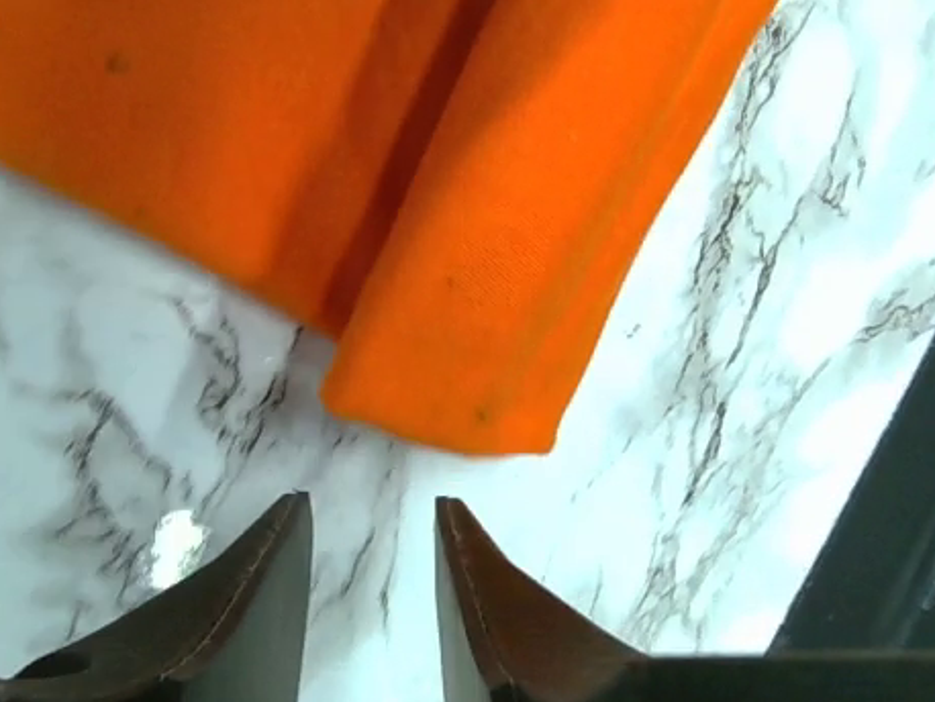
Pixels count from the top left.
Prompt: What about the orange cloth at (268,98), within 4 centimetres of the jaw tips?
Response: no

